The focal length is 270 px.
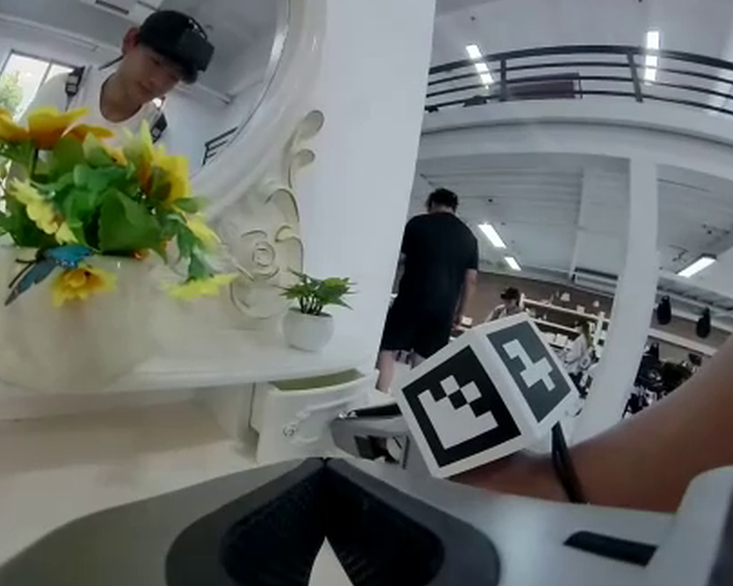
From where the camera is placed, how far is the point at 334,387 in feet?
0.85

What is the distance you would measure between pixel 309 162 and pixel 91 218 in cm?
31.1

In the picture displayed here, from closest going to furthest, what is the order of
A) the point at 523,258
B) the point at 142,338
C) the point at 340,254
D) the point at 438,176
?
the point at 142,338 → the point at 340,254 → the point at 438,176 → the point at 523,258

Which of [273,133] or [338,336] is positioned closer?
[273,133]

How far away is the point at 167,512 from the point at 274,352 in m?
0.23

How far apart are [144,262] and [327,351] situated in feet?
0.71

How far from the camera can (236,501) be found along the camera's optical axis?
0.06 meters

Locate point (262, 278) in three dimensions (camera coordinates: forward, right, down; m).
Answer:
(0.322, -0.128, -0.020)

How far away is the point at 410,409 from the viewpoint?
0.494 ft

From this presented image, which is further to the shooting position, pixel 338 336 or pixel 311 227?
pixel 338 336

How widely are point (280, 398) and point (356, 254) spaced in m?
0.36

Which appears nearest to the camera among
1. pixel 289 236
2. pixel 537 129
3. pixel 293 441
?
pixel 293 441

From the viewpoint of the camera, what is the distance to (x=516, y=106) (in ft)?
6.98

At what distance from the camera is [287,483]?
0.246 ft

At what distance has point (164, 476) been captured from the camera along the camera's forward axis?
0.15 metres

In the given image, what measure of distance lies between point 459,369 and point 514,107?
115.54 inches

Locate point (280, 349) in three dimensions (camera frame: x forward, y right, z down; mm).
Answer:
(286, -95, 62)

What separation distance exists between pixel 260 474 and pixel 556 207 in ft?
14.03

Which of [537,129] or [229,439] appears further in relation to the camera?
[537,129]

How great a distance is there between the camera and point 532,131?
6.910 feet

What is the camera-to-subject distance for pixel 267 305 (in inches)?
13.52

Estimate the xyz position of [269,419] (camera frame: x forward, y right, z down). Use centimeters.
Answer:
(20.9, -8.2, 10.9)

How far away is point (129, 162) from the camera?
0.361 feet
